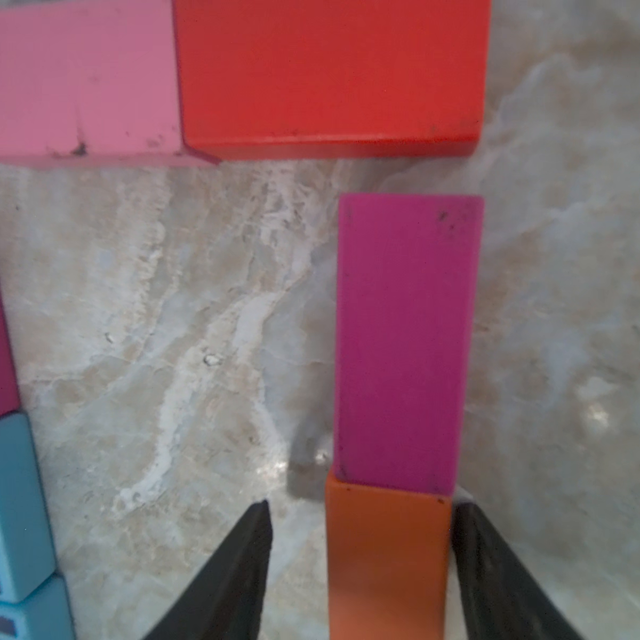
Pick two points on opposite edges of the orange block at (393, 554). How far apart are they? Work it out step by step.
Real span ≈ 3.0 cm
Edge pixels: (327, 554), (448, 554)
Span in the image = 448 - 327 = 121 px
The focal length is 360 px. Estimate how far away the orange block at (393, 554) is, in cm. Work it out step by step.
Depth = focal length * real span / span in the image = 360 * 3.0 / 121 = 8.9 cm
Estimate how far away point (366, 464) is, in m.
0.084
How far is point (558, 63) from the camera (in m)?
0.075
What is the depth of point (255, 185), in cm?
9.2
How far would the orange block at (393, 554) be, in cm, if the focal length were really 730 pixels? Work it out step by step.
Depth = focal length * real span / span in the image = 730 * 3.0 / 121 = 18.1 cm
